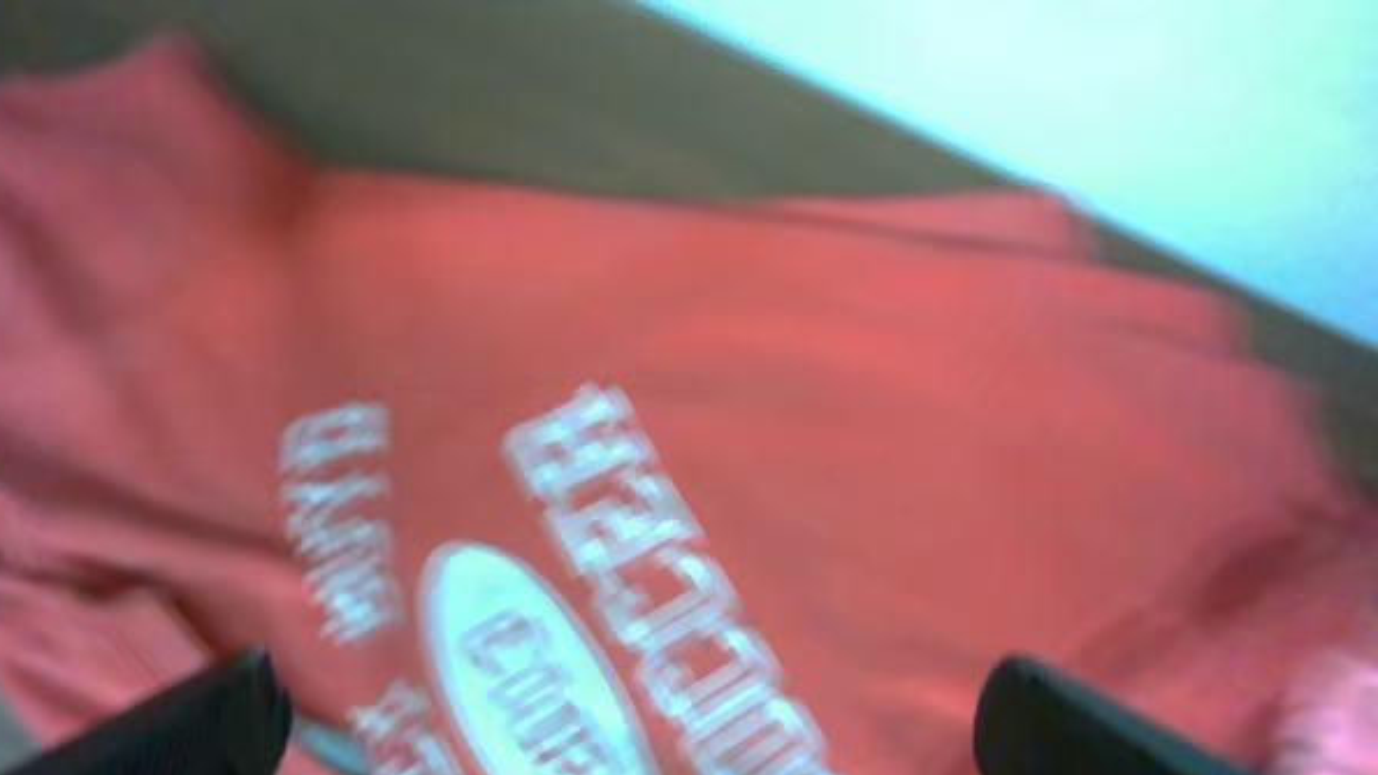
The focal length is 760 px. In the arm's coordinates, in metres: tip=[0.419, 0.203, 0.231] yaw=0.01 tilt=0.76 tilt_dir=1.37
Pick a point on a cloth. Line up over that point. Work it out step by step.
Cloth: pixel (632, 479)
Where the gripper would land: (518, 667)
Gap right in the picture ~ 0.049 m
Gap up in the picture ~ 0.086 m
Picture right, in the arm's axes = (cos(yaw), sin(yaw)) = (cos(0.01), sin(0.01)) = (1.000, 0.010)
Picture up, in the arm's axes = (-sin(yaw), cos(yaw)) = (-0.010, 1.000)
Move = gap right * picture right + gap up * picture up = 0.049 * (1.000, 0.010) + 0.086 * (-0.010, 1.000) = (0.048, 0.086) m
Target = tip + move = (0.419, 0.203) + (0.048, 0.086) = (0.467, 0.289) m
Distance to move = sqrt(0.048**2 + 0.086**2) = 0.098 m
Lined up before the move (within 0.02 m)? 0.098 >= 0.02, so no
